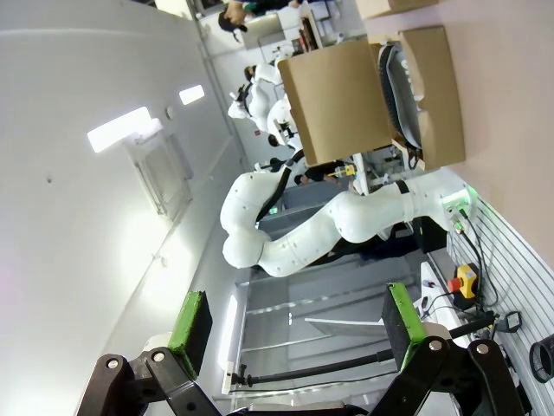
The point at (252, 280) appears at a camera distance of 4.404 meters.
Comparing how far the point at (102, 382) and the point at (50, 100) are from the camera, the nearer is the point at (102, 382).
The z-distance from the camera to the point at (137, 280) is 2.232 meters.
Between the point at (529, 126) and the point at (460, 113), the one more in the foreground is the point at (529, 126).
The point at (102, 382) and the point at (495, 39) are 0.468 meters apart.
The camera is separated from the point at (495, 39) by 0.276 meters.
